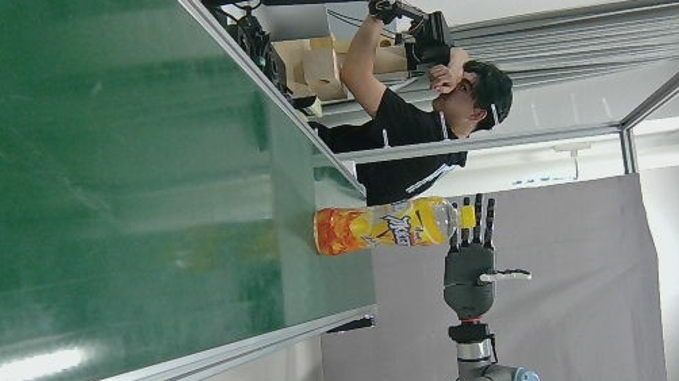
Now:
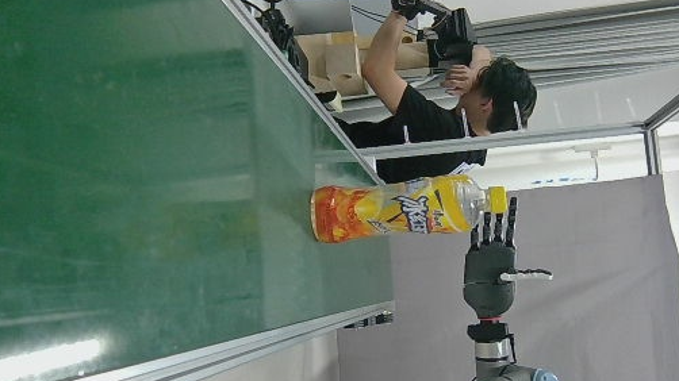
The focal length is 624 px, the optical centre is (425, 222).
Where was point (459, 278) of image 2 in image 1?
[439, 280]
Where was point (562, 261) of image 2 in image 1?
[541, 260]
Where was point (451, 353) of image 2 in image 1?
[433, 354]
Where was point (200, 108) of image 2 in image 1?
[171, 123]
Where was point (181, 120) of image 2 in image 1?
[152, 136]
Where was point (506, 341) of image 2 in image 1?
[487, 341]
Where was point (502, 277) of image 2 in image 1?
[482, 278]
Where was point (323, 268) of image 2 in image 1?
[302, 274]
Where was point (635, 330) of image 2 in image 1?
[615, 327]
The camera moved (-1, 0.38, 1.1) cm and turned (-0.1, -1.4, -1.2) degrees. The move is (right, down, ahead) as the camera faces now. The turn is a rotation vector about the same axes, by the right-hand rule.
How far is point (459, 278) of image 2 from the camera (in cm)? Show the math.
Match in image 1: (439, 280)
Lens distortion: small
Without the rotation = (439, 280) rotated by (0.1, 1.4, 1.2) degrees = (453, 279)
Parallax in x = 453 − 459 = -6 px, too small to triangulate
Estimated depth ≈ 168.9 cm
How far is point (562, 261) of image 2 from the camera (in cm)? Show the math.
Match in image 1: (541, 260)
Lens distortion: small
Without the rotation = (541, 260) rotated by (0.1, 1.4, 1.2) degrees = (556, 262)
Parallax in x = 556 − 562 = -6 px, too small to triangulate
Estimated depth ≈ 168.2 cm
